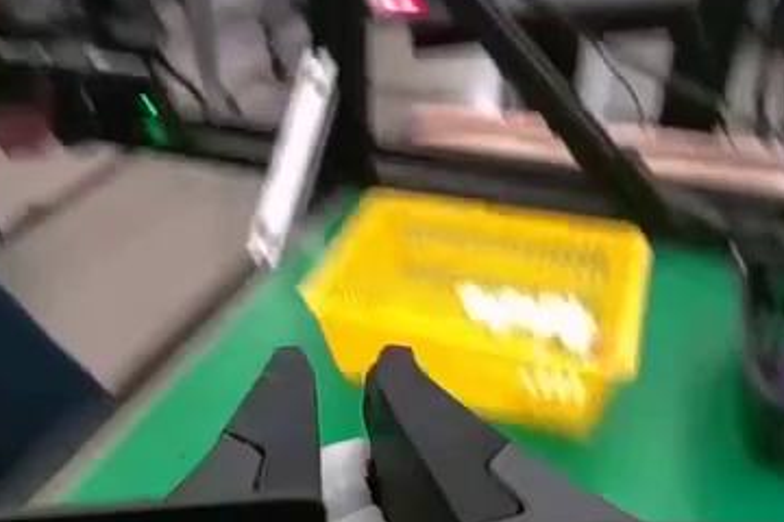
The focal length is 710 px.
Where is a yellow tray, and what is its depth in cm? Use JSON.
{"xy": [423, 244], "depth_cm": 41.6}
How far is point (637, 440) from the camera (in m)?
0.339
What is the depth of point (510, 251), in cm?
39.2
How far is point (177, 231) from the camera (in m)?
2.067
